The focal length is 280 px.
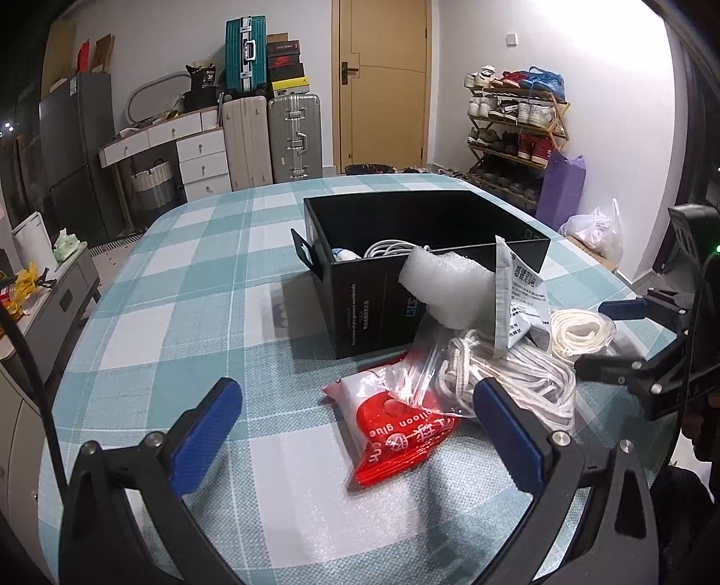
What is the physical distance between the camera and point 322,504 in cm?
10.7

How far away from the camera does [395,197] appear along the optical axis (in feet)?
0.806

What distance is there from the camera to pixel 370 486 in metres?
0.116

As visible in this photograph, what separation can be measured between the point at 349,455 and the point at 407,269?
10.2cm

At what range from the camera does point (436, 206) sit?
262 millimetres

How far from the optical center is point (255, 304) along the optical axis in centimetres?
22.8

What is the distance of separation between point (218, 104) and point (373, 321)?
6.494 feet

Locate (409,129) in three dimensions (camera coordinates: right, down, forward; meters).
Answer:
(0.478, -1.589, 2.207)

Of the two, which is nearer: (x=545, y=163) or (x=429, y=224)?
(x=429, y=224)

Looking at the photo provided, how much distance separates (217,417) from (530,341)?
0.570ft

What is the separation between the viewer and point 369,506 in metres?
0.107

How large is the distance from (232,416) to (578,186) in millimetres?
1658

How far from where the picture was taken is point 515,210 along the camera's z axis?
1.461ft

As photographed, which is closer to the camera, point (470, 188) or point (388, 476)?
point (388, 476)

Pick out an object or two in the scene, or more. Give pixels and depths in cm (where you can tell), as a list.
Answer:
- teal checked tablecloth (189, 288): 24.5 cm
- black box (374, 315): 16.7 cm
- red packet (401, 432): 11.8 cm
- shoe rack (513, 122): 112.6 cm
- silver sachet (517, 302): 15.6 cm
- white cable (387, 246)

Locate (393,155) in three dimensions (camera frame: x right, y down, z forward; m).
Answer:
(0.323, -1.360, 2.336)

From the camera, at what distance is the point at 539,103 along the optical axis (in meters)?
0.945

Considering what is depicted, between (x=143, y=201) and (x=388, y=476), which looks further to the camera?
(x=143, y=201)
